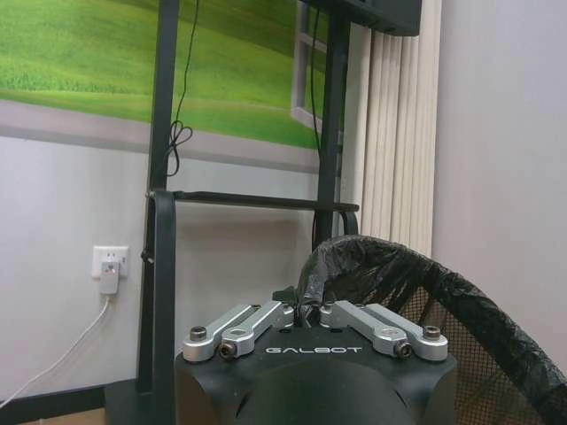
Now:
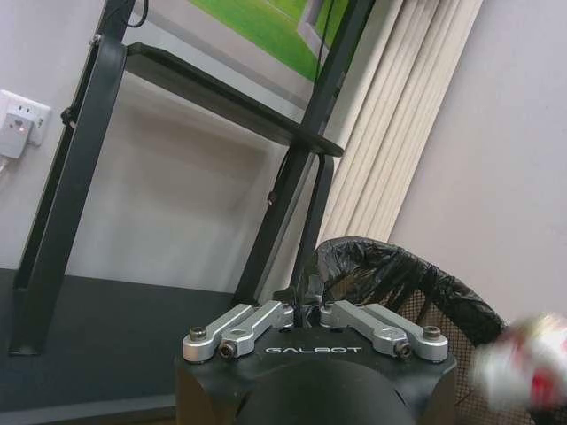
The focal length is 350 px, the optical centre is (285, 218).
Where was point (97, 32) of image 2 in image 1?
[149, 187]
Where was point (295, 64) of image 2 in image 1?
[298, 141]
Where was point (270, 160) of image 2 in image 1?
[303, 225]
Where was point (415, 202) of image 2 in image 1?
[445, 217]
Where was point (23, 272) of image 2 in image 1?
[142, 379]
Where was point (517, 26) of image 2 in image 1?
[478, 41]
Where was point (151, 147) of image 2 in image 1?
[206, 249]
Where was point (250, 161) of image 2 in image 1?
[286, 232]
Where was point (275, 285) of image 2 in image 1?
hidden
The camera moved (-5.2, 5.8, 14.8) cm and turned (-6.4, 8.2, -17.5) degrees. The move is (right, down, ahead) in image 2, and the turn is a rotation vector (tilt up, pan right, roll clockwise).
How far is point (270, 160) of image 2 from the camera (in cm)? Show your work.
Same point in image 1: (303, 225)
Lens distortion: small
With the camera's turn undone = (303, 225) rotated by (6.4, -8.2, 17.5) degrees = (257, 184)
Parallax in y = 184 - 160 = 24 px
Pixels from centre = 184 - 218 = -34 px
Depth = (focal length * move down - pixels from centre * move ahead) / parallax = (350 * 5.8 - (-34) * 14.8) / 24 = (2030 - (-503.2)) / 24 = 2533.2 / 24 = 105.5 cm
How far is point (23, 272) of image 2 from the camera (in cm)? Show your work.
Same point in image 1: (142, 379)
Lens distortion: small
With the camera's turn undone = (142, 379) rotated by (6.4, -8.2, 17.5) degrees = (48, 286)
Parallax in x = 48 - 23 = 25 px
Pixels from centre = 48 - 285 = -237 px
Depth = (focal length * move right - pixels from centre * move ahead) / parallax = (350 * (-5.2) - (-237) * 14.8) / 25 = (-1820 - (-3507.6)) / 25 = 1687.6 / 25 = 67.5 cm
